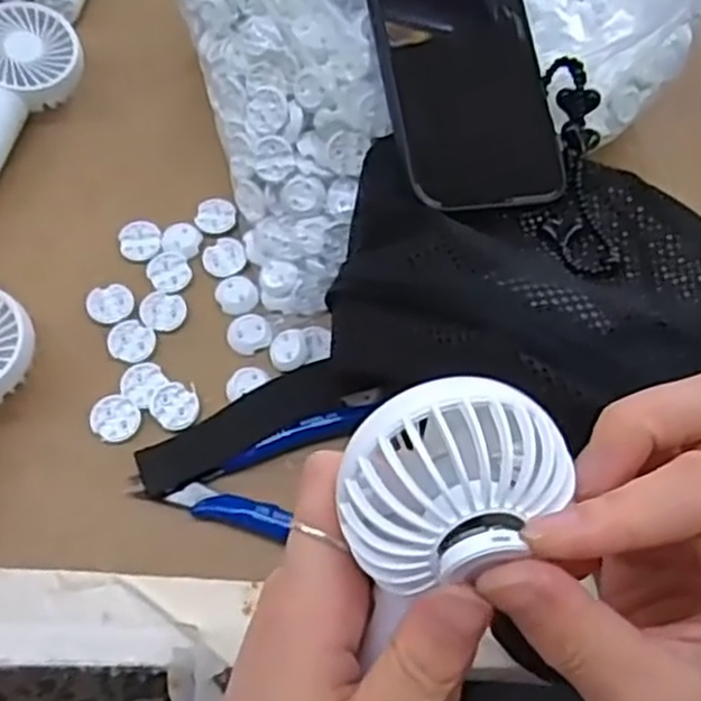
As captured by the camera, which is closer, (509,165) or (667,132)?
(509,165)

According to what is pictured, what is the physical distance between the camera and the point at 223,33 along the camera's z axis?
15.34 inches

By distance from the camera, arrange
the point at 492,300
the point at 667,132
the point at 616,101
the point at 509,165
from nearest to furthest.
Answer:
the point at 492,300 → the point at 509,165 → the point at 616,101 → the point at 667,132

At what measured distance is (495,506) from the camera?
0.602ft

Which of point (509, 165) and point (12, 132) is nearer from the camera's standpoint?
point (509, 165)

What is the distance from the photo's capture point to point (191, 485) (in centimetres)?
36.7

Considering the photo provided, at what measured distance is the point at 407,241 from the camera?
338mm

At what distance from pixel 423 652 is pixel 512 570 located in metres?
0.029

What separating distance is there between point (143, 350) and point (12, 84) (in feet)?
0.540

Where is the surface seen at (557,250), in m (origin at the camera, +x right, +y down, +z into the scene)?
(0.089, -0.043, 0.347)

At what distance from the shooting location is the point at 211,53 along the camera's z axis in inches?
15.69

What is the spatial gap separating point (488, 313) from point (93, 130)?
26.5 cm

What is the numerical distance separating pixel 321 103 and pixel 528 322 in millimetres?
149

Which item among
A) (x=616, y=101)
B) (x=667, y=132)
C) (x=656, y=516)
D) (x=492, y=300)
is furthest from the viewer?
(x=667, y=132)

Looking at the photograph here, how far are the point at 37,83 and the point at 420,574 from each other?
365 mm

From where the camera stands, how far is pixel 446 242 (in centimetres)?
32.4

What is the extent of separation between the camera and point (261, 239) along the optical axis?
41.5 cm

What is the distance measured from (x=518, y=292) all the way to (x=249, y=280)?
0.516ft

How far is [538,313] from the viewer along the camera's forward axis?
30.6 cm

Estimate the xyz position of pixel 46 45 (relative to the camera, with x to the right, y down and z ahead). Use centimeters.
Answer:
(-16.4, -16.5, 44.3)

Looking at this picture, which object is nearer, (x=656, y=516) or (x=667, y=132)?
(x=656, y=516)

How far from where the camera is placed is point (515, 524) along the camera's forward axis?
0.187m

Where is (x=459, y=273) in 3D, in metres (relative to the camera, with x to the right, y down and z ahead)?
(0.042, -0.030, 0.316)
